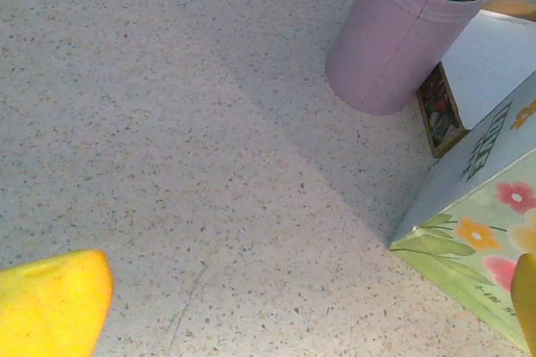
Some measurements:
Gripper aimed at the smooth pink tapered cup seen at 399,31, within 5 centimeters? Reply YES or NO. NO.
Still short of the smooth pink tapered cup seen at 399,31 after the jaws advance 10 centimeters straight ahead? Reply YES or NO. YES.
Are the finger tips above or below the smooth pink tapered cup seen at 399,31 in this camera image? Below.
